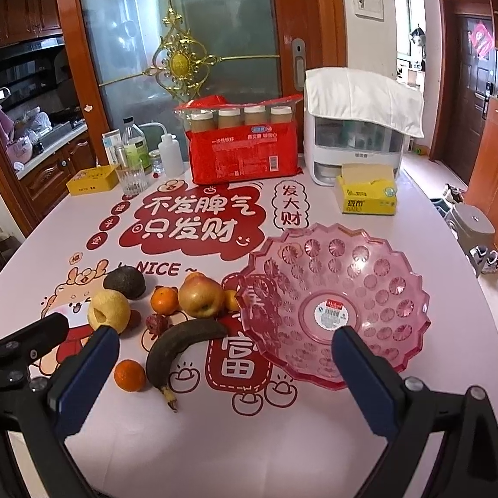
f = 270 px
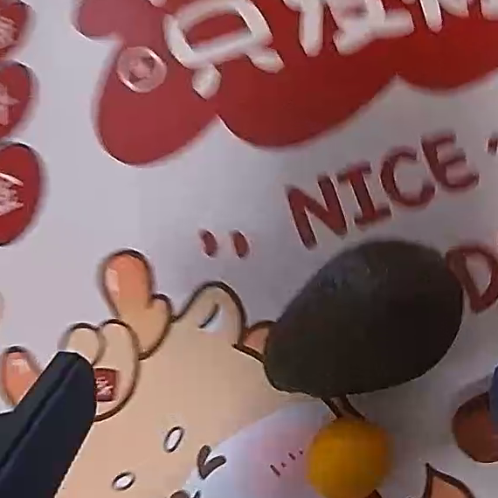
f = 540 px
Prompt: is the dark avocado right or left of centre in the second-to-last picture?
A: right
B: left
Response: B: left

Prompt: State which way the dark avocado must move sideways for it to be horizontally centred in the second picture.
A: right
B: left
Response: B: left

